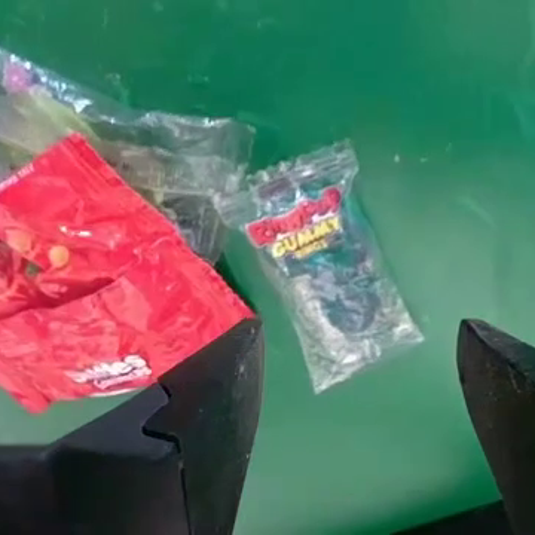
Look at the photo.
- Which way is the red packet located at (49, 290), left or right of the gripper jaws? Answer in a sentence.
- To line up with the red packet located at (49, 290), the gripper must shift left.
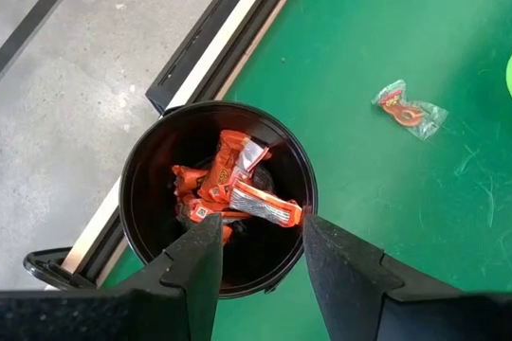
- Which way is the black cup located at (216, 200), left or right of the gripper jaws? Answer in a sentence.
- To line up with the black cup located at (216, 200), the gripper must shift left.
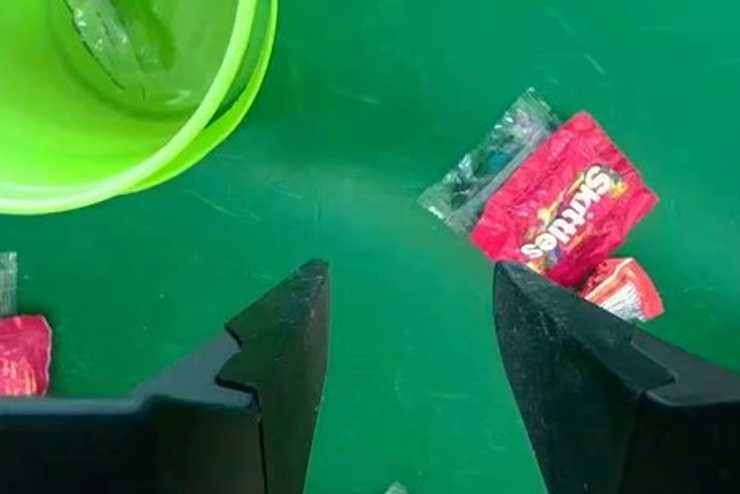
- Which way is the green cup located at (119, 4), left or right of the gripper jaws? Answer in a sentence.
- To line up with the green cup located at (119, 4), the gripper must shift left.
